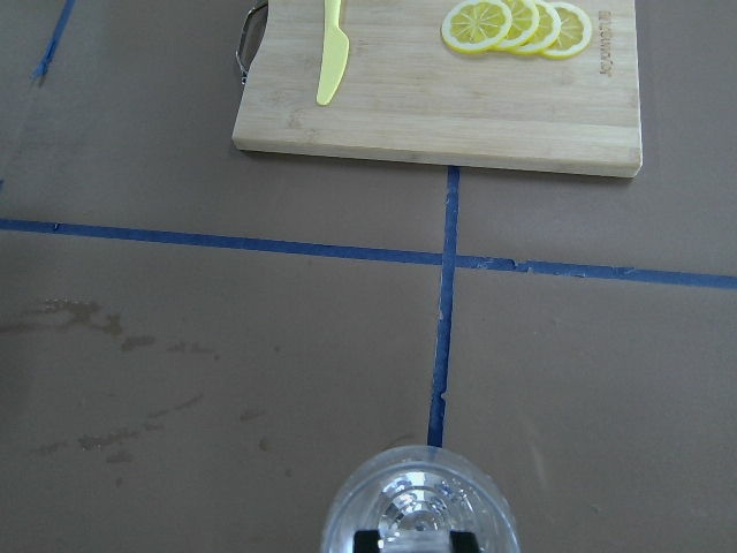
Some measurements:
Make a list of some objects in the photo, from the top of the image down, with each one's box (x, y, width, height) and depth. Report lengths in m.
1. wooden cutting board: [234, 0, 407, 177], 0.448 m
2. lemon slice: [441, 0, 71, 53], 0.459 m
3. lemon slice: [510, 0, 52, 55], 0.448 m
4. yellow plastic knife: [317, 0, 32, 106], 0.461 m
5. lemon slice: [494, 0, 46, 51], 0.450 m
6. lemon slice: [541, 2, 51, 57], 0.451 m

